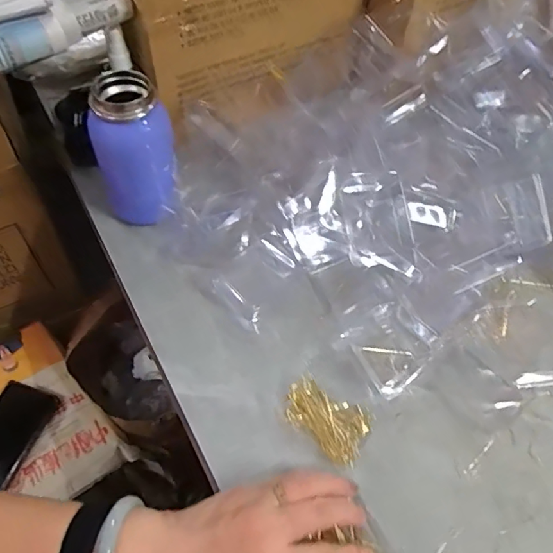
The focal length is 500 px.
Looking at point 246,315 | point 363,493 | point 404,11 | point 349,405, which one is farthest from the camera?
point 404,11

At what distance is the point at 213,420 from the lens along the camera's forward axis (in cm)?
41.1

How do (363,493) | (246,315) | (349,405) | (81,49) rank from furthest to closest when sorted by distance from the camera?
1. (81,49)
2. (246,315)
3. (349,405)
4. (363,493)

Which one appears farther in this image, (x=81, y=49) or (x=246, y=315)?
(x=81, y=49)

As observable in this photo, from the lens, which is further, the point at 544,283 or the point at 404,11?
the point at 404,11

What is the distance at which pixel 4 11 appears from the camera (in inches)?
16.62

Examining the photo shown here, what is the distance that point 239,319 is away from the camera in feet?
1.541

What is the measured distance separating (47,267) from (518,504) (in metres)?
0.657

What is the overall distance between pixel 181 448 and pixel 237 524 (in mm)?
425

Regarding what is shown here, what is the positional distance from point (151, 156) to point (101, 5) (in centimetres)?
15.0

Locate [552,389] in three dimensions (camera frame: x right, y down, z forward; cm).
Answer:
(24.4, 10.0, 44.1)

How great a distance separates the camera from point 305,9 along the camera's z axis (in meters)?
0.571

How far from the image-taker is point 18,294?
2.435 feet

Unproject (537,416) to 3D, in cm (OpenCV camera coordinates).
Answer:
(22.7, 12.1, 43.1)

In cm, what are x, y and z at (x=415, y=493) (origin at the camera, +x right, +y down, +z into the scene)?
(10.7, 16.7, 38.5)

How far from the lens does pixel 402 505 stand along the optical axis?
37.8 centimetres

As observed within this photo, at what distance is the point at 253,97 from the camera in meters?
0.616

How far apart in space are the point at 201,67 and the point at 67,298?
44.2cm

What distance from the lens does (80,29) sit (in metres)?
0.471

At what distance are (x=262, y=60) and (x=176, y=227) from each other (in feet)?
0.757

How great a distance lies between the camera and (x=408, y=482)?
38.7 cm

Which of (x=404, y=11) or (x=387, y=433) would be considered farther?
(x=404, y=11)

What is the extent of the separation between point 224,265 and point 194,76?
0.220m
